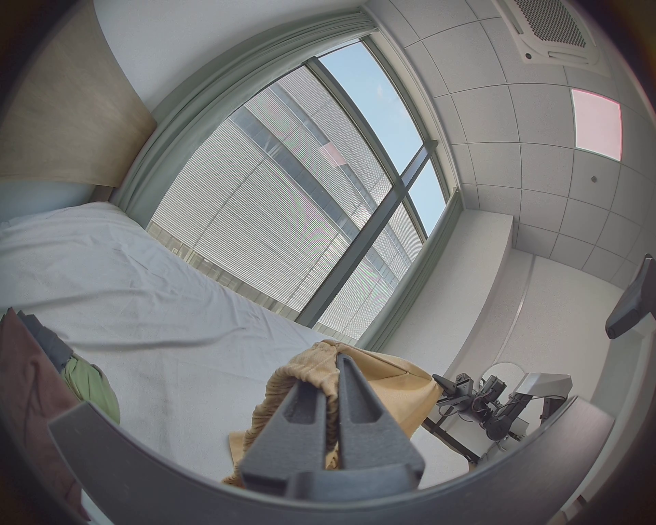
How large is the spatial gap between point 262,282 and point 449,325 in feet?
6.541

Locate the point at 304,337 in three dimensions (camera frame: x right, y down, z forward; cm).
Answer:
(-15.3, 50.4, 113.6)

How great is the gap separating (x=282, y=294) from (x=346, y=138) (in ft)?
4.658

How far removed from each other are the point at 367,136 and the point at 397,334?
2.184 metres

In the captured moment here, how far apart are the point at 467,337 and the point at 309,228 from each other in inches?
77.86

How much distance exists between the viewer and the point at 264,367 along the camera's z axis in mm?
562

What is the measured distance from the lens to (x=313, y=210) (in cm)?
135.2

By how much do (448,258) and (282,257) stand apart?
2146 mm

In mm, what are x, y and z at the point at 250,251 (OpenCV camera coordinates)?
(-533, -79, 1167)

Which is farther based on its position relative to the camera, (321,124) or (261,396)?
(321,124)

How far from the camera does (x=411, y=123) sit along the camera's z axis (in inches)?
65.62

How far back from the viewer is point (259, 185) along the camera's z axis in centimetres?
108.5

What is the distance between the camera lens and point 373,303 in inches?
74.75

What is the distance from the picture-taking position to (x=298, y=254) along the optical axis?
1379mm

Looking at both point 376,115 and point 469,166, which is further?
point 469,166

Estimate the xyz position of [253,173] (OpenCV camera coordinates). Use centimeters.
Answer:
(-48.4, -59.0, 103.9)

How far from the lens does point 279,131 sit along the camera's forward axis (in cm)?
104.1

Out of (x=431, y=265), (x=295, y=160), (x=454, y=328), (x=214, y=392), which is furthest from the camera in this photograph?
(x=431, y=265)

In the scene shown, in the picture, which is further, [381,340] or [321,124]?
[381,340]

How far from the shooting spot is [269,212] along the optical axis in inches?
45.97

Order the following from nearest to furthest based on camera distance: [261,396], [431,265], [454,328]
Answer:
[261,396]
[454,328]
[431,265]

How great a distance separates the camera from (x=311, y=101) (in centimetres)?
107.9

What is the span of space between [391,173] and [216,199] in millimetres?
1573
